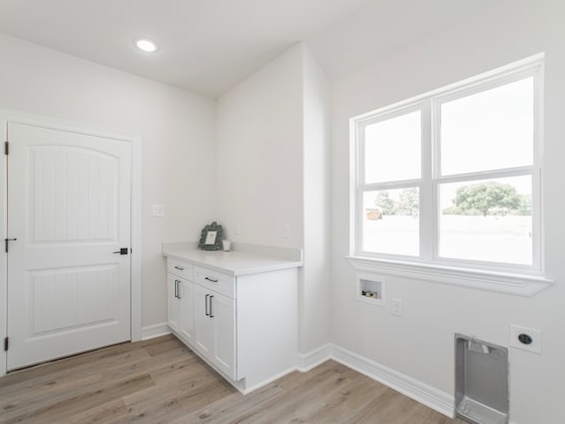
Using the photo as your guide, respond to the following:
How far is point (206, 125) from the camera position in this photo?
11.4 feet

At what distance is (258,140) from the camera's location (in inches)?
114

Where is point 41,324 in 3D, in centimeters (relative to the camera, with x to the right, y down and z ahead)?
(-204, 96, 244)

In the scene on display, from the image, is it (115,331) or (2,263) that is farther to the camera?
(115,331)

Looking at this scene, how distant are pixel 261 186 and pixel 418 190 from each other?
139cm

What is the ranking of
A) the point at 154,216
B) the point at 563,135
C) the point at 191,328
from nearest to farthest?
1. the point at 563,135
2. the point at 191,328
3. the point at 154,216

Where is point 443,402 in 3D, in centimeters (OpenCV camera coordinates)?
(103, 122, 190)

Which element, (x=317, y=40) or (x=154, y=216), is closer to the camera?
(x=317, y=40)

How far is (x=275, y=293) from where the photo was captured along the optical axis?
227 centimetres

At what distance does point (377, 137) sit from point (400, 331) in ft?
5.04

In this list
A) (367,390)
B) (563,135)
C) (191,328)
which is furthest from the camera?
(191,328)

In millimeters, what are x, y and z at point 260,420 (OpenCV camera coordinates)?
(-138, 1282, 1796)

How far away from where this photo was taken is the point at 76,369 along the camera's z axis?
7.72 feet

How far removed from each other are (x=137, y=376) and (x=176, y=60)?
9.01 ft

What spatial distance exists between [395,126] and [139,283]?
280 cm

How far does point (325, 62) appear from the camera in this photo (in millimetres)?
2541

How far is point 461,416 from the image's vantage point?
182cm

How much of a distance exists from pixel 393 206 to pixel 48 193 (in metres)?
2.90

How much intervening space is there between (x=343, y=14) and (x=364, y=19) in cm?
15

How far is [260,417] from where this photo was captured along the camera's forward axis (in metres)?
1.82

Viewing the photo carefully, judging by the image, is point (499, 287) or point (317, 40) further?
point (317, 40)

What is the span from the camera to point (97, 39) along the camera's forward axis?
94.2 inches

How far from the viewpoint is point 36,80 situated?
8.00 feet
